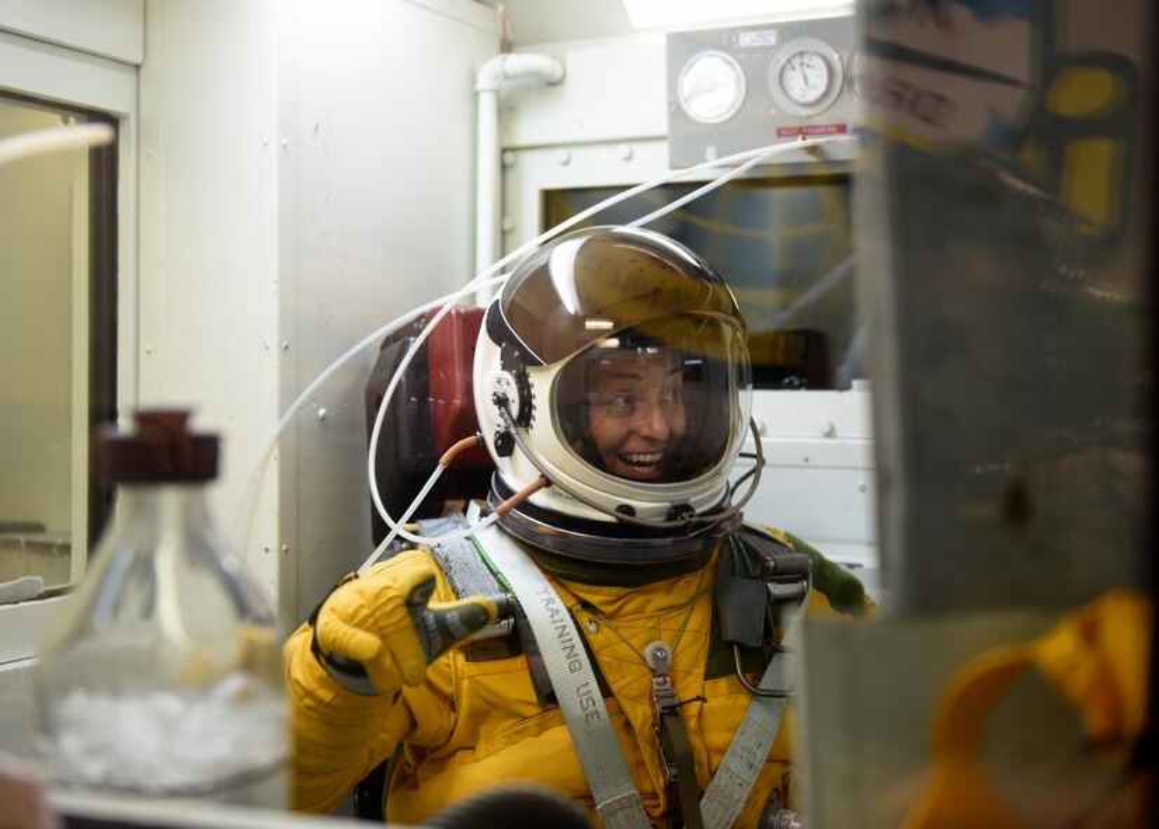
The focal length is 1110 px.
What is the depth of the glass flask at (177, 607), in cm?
84.9
